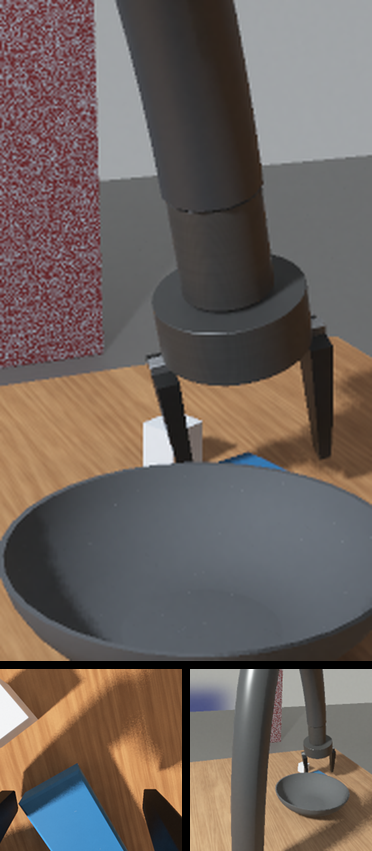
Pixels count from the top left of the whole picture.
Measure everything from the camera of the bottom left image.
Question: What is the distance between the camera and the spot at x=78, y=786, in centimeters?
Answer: Somewhere near 9.6 centimeters.

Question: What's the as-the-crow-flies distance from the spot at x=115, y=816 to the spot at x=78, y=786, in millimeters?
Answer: Approximately 44 millimeters.

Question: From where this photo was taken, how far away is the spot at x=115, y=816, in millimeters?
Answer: 123 millimeters, roughly.

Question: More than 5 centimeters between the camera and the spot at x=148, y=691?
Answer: yes

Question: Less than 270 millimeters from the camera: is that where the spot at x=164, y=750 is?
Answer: yes

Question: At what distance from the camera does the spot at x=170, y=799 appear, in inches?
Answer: It's roughly 5.0 inches from the lens.

